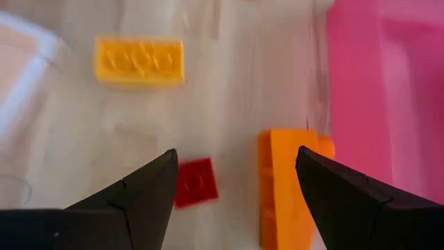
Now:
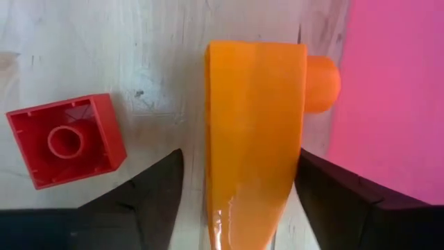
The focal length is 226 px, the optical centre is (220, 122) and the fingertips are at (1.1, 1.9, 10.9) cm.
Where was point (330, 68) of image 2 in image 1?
[329, 140]
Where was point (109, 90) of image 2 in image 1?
[208, 155]
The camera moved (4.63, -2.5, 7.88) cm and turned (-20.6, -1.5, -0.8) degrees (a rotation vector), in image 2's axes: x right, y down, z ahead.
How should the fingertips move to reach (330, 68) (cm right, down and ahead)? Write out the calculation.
Match in image 1: (329, 140)
Lens distortion: small, but the shift is too small to rely on once the turn is undone
Depth by eye ≈ 9.4 cm
Right of the camera = (x - centre x) * depth / focal length = (330 - 220) * 9.4 / 226 = 4.6 cm
Down from the camera = (y - centre y) * depth / focal length = (68 - 122) * 9.4 / 226 = -2.2 cm
Offset = (right, down, depth) - fingertips = (4.6, -2.2, 9.4) - (1.1, 1.9, 10.9) = (3.5, -4.1, -1.5) cm
If I closed now, would that point be between the fingertips? no
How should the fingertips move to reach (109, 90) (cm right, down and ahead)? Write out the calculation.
Match in image 1: (208, 155)
Lens distortion: small
Corrected for the turn = (208, 155) rotated by (20.6, 1.5, 0.8) degrees = (214, 73)
Parallax in x = 214 - 109 = 105 px
Pixels from centre = 214 - 220 = -6 px
Depth = (focal length * move right - pixels from centre * move ahead) / parallax = (226 * 4.63 - (-6) * 7.88) / 105 = (1046.38 - (-47.28)) / 105 = 1093.66 / 105 = 10.4 cm
Right of the camera = (x - centre x) * depth / focal length = (109 - 220) * 10.4 / 226 = -5.1 cm
Down from the camera = (y - centre y) * depth / focal length = (90 - 122) * 10.4 / 226 = -1.5 cm
Offset = (right, down, depth) - fingertips = (-5.1, -1.5, 10.4) - (1.1, 1.9, 10.9) = (-6.2, -3.4, -0.5) cm
If I closed now, would that point be between the fingertips? no
